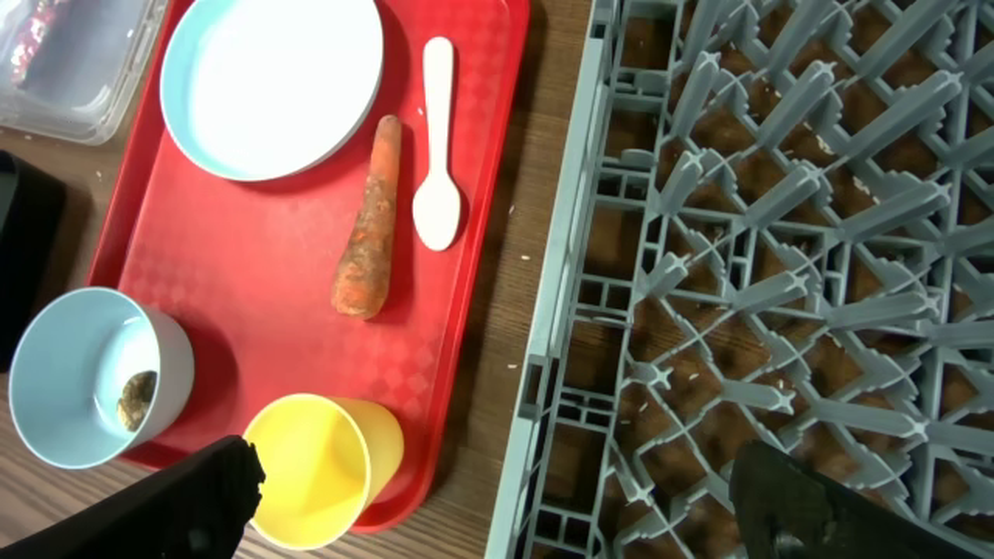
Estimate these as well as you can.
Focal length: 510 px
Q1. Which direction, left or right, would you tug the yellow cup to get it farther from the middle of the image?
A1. Left.

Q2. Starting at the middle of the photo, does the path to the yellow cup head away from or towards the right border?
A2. Away from.

